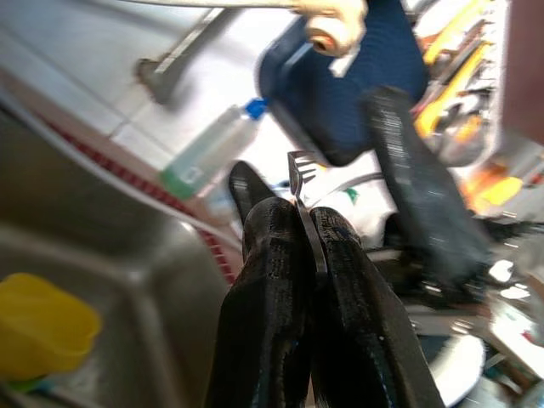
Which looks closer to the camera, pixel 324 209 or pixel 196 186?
pixel 324 209

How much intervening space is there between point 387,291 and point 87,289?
19.72 inches

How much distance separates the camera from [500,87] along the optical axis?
870 mm

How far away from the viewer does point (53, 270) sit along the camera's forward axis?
0.438 m

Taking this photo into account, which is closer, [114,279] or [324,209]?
[324,209]

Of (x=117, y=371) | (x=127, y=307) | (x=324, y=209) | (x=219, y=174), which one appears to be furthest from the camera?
(x=219, y=174)

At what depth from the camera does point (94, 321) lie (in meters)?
0.365

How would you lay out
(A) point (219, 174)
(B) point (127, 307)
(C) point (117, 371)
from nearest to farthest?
(C) point (117, 371), (B) point (127, 307), (A) point (219, 174)

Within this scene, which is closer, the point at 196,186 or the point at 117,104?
the point at 117,104

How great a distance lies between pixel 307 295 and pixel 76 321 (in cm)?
37.1

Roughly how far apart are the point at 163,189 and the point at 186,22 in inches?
9.44

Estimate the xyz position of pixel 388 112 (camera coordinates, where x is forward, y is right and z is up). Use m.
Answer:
(0.119, 0.040, 0.032)

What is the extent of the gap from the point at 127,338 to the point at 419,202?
465mm

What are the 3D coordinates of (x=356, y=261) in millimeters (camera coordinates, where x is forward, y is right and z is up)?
(68, 16, -11)

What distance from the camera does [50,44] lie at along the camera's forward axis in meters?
0.390

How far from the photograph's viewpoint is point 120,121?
48.7cm

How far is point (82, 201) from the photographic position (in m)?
0.434

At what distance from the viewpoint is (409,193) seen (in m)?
0.122

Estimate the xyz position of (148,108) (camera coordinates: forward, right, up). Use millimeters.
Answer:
(496, -186, 140)

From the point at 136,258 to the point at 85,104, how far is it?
9.28 inches

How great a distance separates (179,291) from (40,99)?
31.5 cm

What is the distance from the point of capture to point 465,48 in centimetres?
70.2

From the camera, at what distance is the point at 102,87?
17.53 inches
